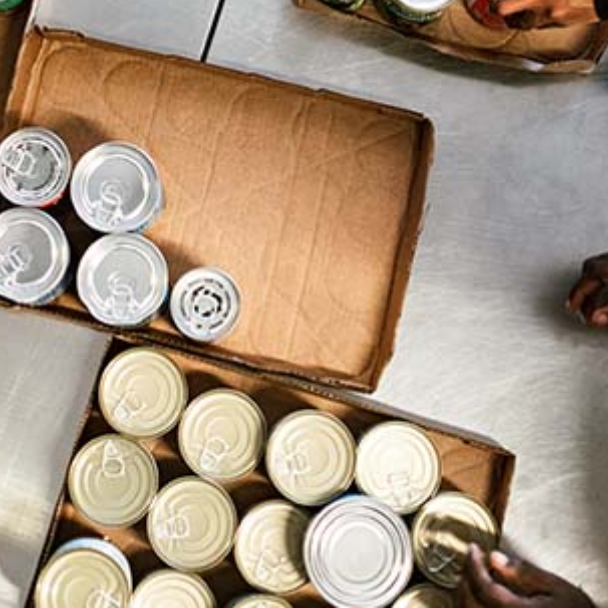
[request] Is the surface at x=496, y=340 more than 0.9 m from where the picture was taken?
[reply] Yes.
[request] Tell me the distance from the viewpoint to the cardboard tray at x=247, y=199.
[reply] Somewhere near 1.34 m.
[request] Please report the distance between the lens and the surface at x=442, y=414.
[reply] It's roughly 1.37 m from the lens.
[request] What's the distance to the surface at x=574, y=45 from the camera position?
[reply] It's about 1.42 m away.
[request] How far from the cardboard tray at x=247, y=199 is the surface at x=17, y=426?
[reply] Close to 0.30 m.
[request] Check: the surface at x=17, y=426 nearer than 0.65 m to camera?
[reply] No.
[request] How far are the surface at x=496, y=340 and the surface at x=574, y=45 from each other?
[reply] approx 0.29 m
